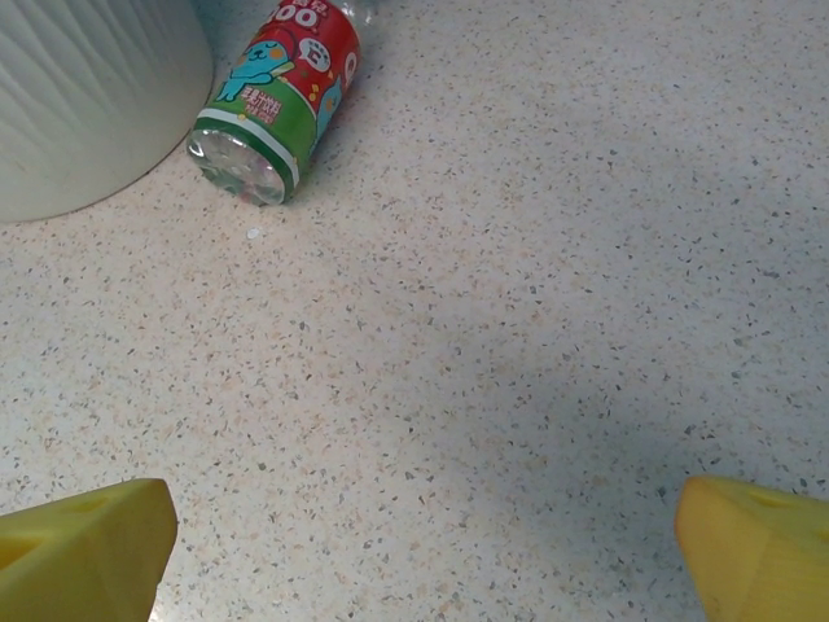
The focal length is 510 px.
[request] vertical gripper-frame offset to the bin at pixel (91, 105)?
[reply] 0.055 meters up
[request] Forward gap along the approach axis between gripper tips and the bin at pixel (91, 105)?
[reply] 0.221 meters
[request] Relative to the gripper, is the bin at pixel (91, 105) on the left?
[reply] Yes
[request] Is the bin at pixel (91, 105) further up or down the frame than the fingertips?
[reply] Up
